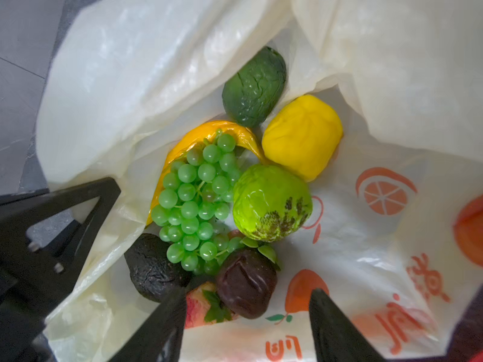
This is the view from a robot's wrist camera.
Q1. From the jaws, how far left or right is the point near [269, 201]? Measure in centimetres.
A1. 1.8 to the right

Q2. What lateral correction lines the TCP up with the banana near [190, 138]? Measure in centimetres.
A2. 6.0 to the left

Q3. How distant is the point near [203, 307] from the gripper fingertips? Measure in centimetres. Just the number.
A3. 11.7

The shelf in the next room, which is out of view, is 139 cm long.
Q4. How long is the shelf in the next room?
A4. 139 cm

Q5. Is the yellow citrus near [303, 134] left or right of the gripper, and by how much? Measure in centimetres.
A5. 5.0 to the right

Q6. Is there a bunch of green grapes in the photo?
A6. Yes, there is.

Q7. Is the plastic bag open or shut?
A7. The plastic bag is open.

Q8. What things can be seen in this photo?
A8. A white printed plastic bag holds green grapes, a banana, avocado-like fruits, a yellow fruit, a round green fruit, a dark purple fruit and a partly hidden red one, with black gripper parts at the edge.

